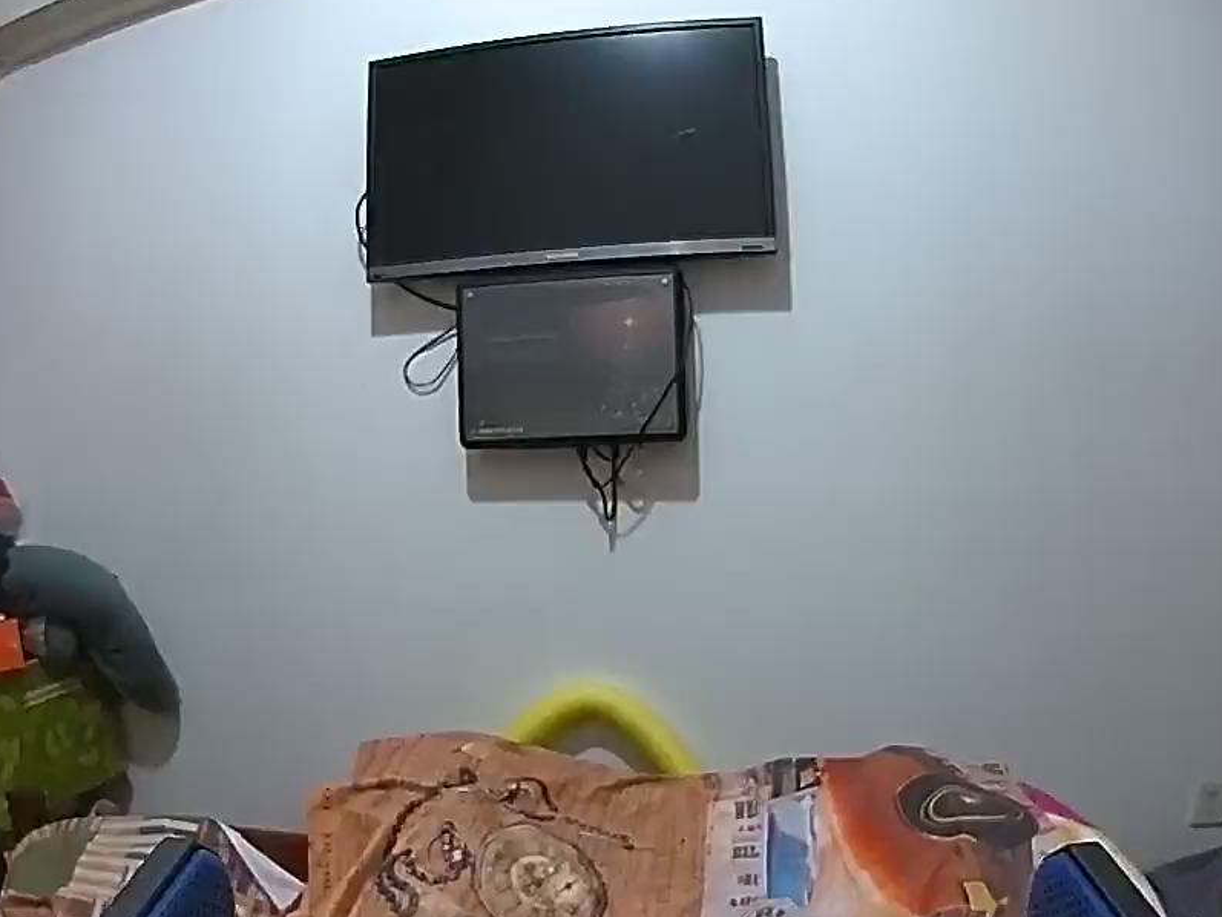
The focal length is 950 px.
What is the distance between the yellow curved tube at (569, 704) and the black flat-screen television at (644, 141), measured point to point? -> The vector from the yellow curved tube at (569, 704) to the black flat-screen television at (644, 141) has a length of 100.2 cm.
